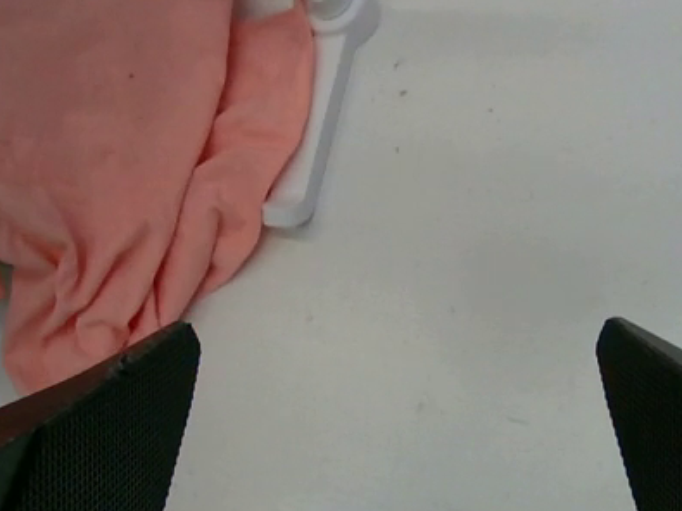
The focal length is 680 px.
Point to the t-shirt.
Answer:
(12, 75)

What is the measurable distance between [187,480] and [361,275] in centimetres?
18.5

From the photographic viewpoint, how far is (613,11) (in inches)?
18.24

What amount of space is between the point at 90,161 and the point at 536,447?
14.63 inches

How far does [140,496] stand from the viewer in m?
0.12

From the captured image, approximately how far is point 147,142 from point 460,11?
26.0cm

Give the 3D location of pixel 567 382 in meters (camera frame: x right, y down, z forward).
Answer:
(0.137, 0.077, 0.402)

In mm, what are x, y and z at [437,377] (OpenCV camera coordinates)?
(62, 78, 434)

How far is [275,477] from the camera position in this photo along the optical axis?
0.46 metres

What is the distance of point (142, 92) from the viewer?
53.3cm

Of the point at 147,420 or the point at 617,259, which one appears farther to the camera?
the point at 617,259

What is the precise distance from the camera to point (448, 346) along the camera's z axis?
438 millimetres

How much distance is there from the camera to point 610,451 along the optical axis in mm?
381

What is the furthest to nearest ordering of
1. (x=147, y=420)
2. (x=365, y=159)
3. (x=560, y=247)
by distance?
(x=365, y=159) → (x=560, y=247) → (x=147, y=420)

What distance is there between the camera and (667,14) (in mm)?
447

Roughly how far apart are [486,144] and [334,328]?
167mm

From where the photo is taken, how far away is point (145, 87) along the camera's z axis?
0.53 metres

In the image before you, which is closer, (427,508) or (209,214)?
(427,508)
